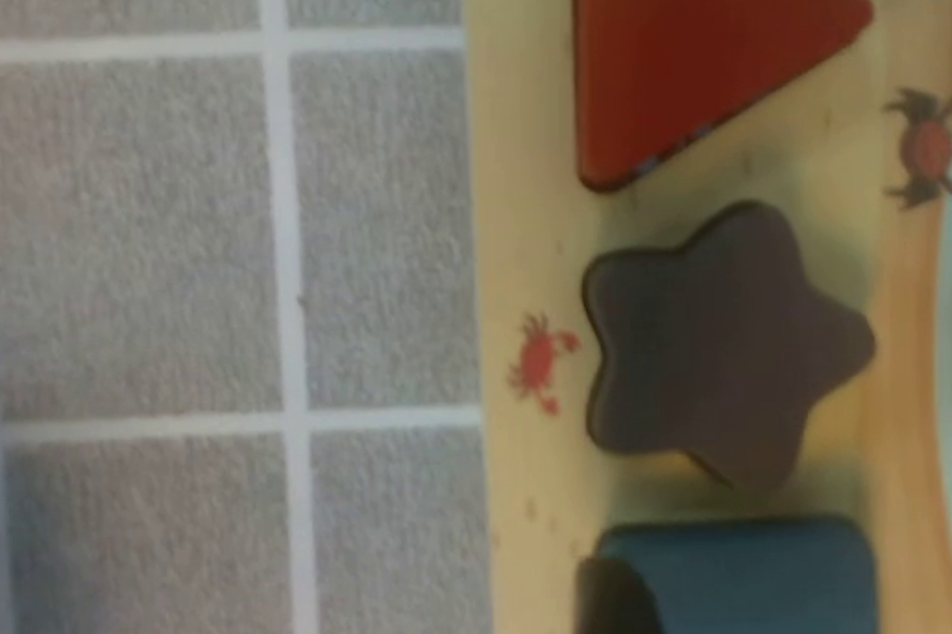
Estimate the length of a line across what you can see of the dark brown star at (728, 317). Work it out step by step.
Real size ≈ 3.5 cm
Endpoints: (725, 208), (734, 487)
Size in the image = √((734 - 725)² + (487 - 208)²) = 279 px
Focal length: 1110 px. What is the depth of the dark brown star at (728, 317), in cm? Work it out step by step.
Depth = focal length · real size / size in the image = 1110 · 3.5 / 279 = 13.9 cm
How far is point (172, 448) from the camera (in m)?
0.147
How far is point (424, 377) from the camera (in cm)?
14.7
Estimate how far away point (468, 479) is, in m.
0.148
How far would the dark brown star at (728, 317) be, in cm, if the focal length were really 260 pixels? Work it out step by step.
Depth = focal length · real size / size in the image = 260 · 3.5 / 279 = 3.3 cm
